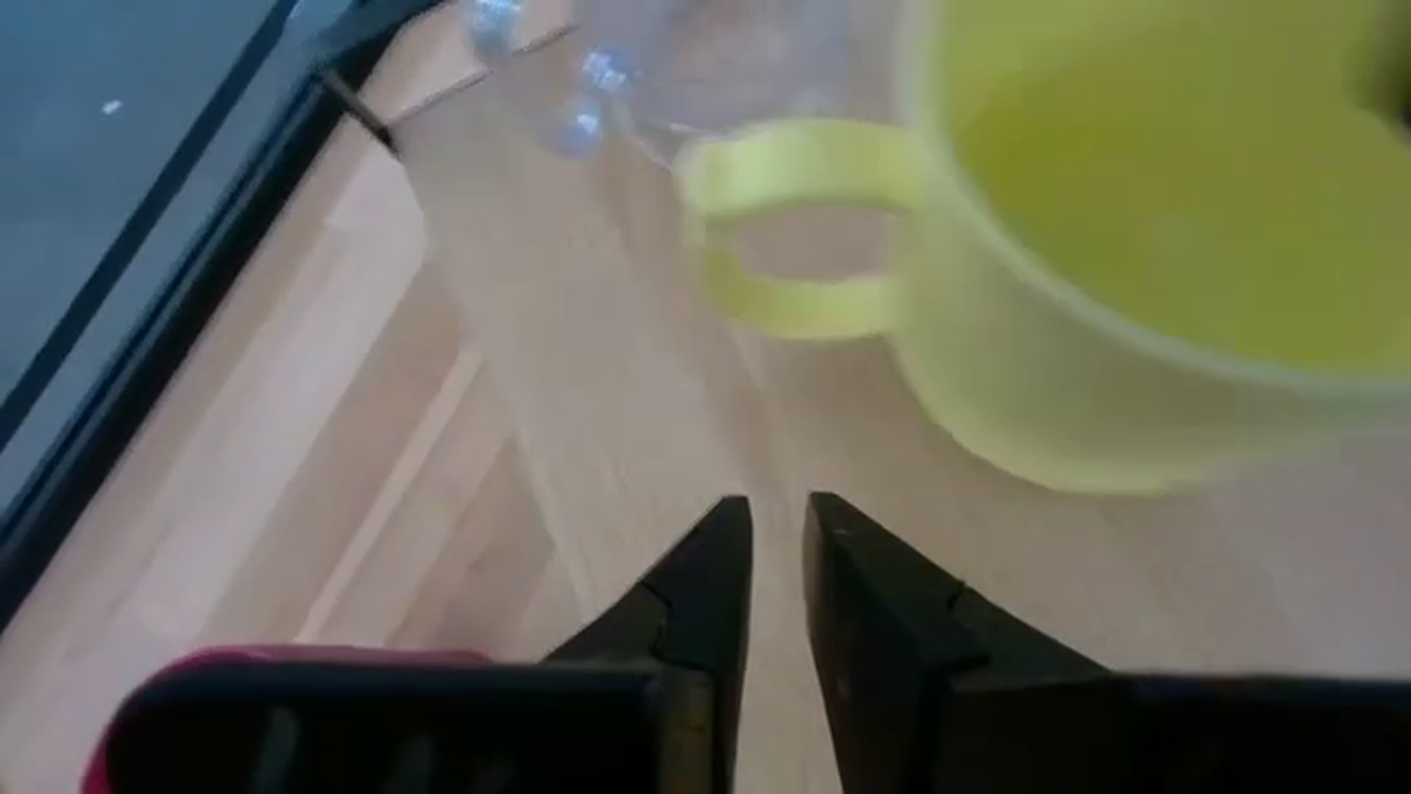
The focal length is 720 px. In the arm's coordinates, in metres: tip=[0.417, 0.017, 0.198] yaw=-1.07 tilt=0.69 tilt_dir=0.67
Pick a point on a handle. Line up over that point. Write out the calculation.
Handle: pixel (810, 162)
Going straight down, the gripper lands at: (792, 568)
Offset right in the picture ~ 0.007 m
Offset up in the picture ~ 0.046 m
Picture right, in the arm's axes = (cos(yaw), sin(yaw)) = (cos(-1.07), sin(-1.07)) = (0.480, -0.877)
Picture up, in the arm's axes = (-sin(yaw), cos(yaw)) = (0.877, 0.480)
Move = offset right * picture right + offset up * picture up = 0.007 * (0.480, -0.877) + 0.046 * (0.877, 0.480) = (0.044, 0.016) m
Goal = tip + move = (0.417, 0.017) + (0.044, 0.016) = (0.461, 0.033) m
Distance to move = sqrt(0.044**2 + 0.016**2) = 0.047 m
Lined up before moving (within 0.02 m)? 0.047 >= 0.02, so no
